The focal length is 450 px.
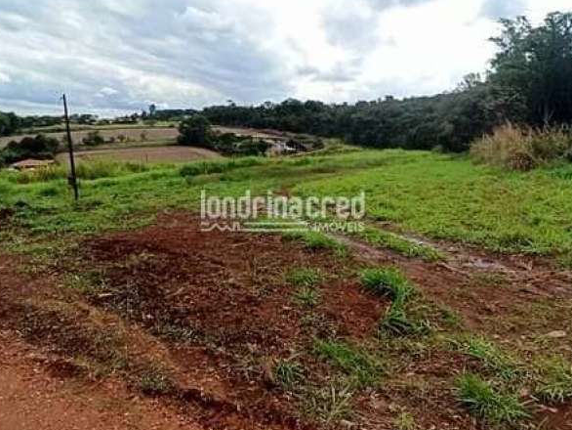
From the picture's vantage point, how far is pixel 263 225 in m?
5.87

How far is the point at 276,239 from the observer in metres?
5.02

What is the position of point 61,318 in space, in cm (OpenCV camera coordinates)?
(-153, 70, 303)

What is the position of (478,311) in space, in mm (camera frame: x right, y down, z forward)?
(1380, 688, 3210)

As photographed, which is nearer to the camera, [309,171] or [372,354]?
[372,354]

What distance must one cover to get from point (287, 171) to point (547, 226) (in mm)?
9630

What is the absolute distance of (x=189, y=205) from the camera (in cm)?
770

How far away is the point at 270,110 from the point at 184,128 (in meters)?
17.0

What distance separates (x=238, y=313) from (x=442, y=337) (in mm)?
1327

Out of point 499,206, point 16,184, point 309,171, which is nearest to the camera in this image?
point 499,206

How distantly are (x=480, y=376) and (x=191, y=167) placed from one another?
12.0m

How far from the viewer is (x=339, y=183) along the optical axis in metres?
10.5

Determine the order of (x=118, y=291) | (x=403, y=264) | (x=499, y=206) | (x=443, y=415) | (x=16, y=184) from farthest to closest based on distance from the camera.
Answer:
(x=16, y=184)
(x=499, y=206)
(x=403, y=264)
(x=118, y=291)
(x=443, y=415)

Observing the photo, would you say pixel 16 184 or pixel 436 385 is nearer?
pixel 436 385

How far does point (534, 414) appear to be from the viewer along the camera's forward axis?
2.13 m

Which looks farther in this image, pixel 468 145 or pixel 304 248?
pixel 468 145

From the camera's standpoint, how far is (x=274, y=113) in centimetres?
4173

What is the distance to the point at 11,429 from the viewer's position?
1.97 meters

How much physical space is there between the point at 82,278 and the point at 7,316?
716 millimetres

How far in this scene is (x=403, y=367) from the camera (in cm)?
249

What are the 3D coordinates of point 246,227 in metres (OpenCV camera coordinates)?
(-0.52, 0.16, 5.81)

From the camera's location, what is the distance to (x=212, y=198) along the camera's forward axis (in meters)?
8.57

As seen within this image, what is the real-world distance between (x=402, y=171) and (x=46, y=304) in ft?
36.3
